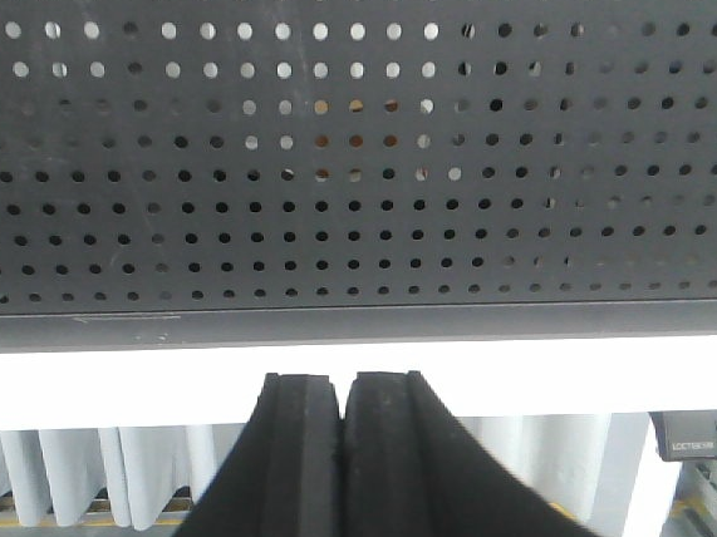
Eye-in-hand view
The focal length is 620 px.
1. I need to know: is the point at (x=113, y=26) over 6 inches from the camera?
Yes
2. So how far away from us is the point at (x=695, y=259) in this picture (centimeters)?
33.0 centimeters
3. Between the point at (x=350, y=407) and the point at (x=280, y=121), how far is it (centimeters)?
20.6 centimeters
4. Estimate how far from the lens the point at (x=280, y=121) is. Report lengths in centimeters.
28.1 centimeters
